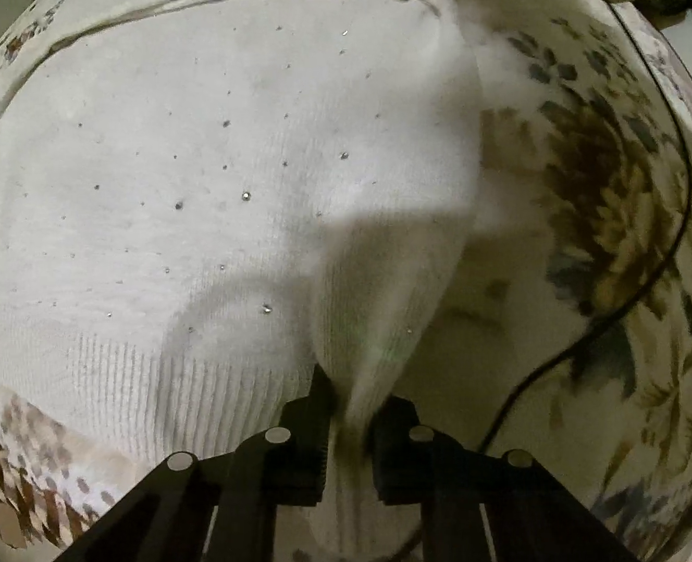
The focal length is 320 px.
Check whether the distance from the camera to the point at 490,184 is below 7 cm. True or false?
False
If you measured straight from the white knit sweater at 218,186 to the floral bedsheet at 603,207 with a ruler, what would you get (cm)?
~24.4 cm
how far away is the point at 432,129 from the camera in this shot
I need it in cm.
~15.3 cm
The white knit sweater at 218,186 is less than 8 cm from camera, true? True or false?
False
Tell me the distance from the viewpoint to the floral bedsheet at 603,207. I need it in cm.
~16.2 cm
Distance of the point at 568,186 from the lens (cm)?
~16.3 cm
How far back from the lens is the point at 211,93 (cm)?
~16.5 cm
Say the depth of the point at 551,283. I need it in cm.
~15.1 cm
